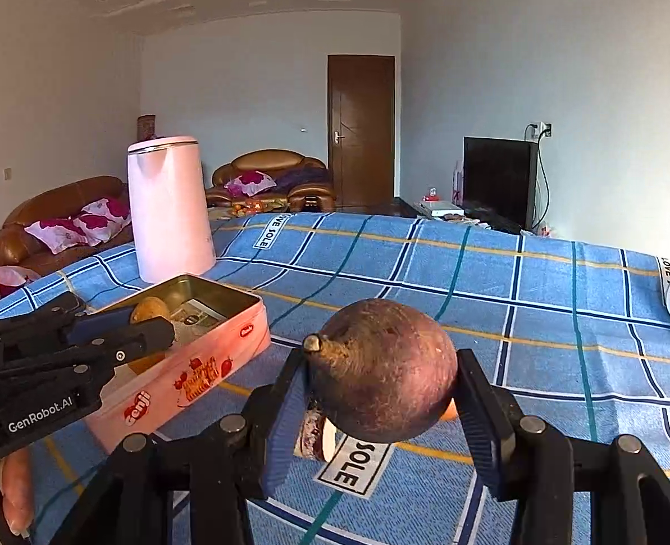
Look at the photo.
What distance is the surface at [213, 408] from the camera at? Tell me briefly.
Answer: 24.5 cm.
Let me know the depth of the surface at [386, 243]. Tell me briefly.
Answer: 48.3 cm or so.
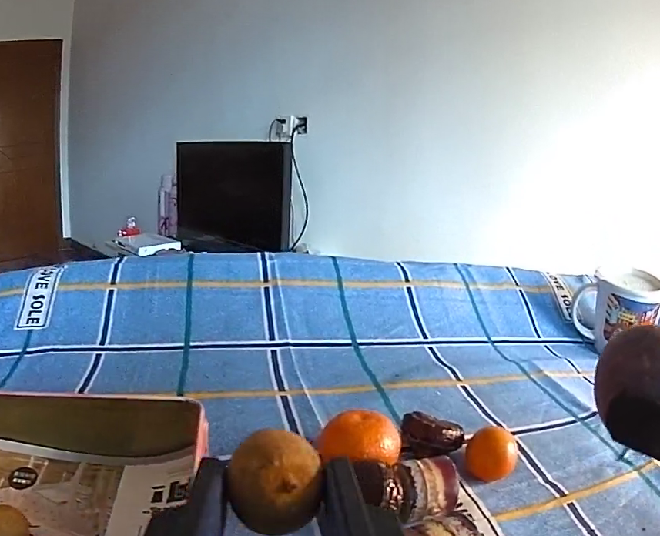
What distance is the surface at [91, 122] from the camera at? Tell me briefly.
Answer: 332.1 cm.
Let me know the depth of the surface at [21, 523]. Tell me briefly.
Answer: 15.7 cm or so.
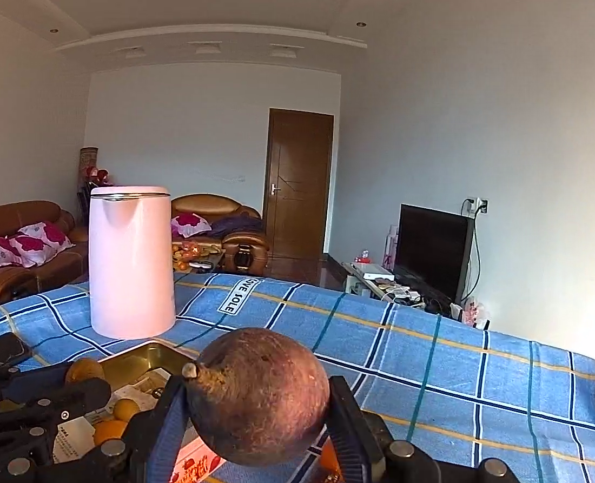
What distance is the surface at [349, 218] from the camera at? Tell me briefly.
Answer: 388.1 cm.
Let me know the depth of the surface at [473, 226]. Tell me briefly.
Answer: 147.1 cm or so.
